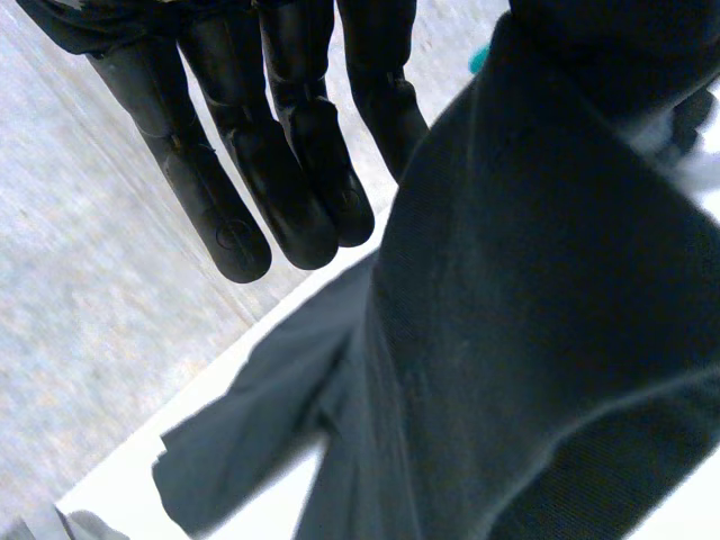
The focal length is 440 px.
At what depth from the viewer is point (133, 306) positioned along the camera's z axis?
24.46 inches

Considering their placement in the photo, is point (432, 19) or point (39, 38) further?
point (432, 19)

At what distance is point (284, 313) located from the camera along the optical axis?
2.236 ft

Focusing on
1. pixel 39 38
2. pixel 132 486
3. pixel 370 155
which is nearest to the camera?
pixel 132 486

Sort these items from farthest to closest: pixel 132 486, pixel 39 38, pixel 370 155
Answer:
pixel 370 155 → pixel 39 38 → pixel 132 486

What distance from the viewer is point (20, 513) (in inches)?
21.68

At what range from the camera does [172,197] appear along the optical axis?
0.653m

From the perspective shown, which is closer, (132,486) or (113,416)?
(132,486)

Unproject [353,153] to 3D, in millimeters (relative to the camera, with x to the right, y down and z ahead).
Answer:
(-14, -223, 817)

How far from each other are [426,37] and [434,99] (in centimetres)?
12.9

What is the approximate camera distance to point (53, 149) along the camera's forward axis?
577mm

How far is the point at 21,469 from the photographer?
1.810ft

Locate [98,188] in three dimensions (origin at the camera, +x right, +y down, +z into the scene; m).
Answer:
(-0.361, -0.118, 0.603)

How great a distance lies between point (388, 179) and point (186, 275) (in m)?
0.415

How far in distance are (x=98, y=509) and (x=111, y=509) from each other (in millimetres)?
38

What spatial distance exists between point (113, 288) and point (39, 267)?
3.47 inches

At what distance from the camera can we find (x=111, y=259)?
609 mm

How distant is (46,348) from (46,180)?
0.219 m

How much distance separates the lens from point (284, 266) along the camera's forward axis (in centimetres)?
74.0

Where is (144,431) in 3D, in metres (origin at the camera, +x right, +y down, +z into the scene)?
(-0.298, 0.217, 0.603)

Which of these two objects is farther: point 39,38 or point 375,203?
point 375,203

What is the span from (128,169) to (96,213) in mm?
77

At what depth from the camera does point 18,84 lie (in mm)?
560
